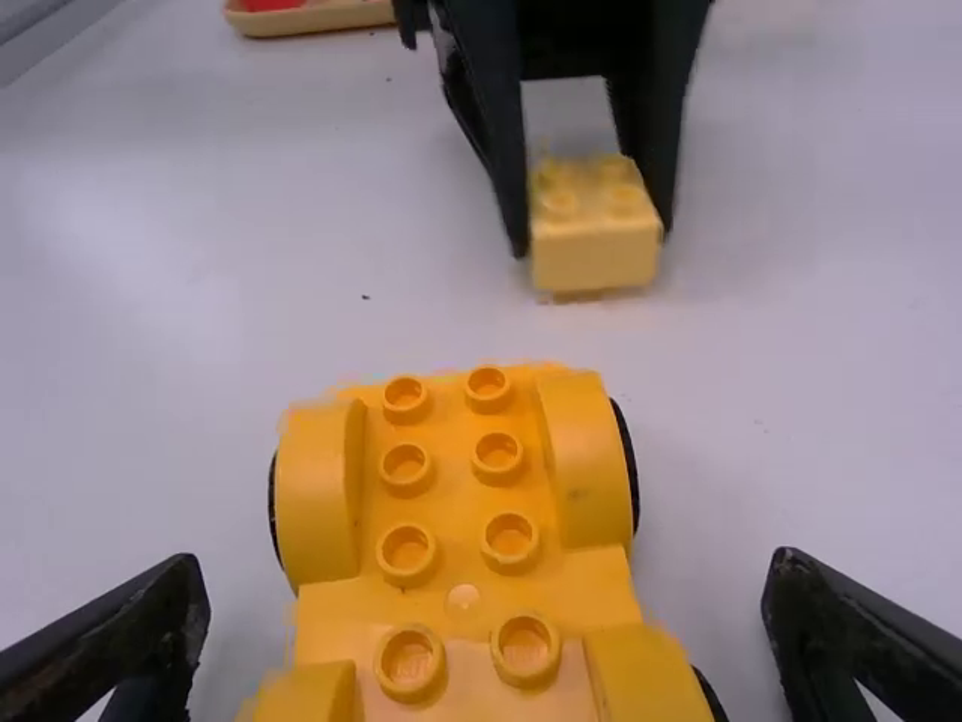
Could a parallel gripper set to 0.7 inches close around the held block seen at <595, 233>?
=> No.
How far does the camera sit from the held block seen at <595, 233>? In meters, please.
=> About 0.149 meters.
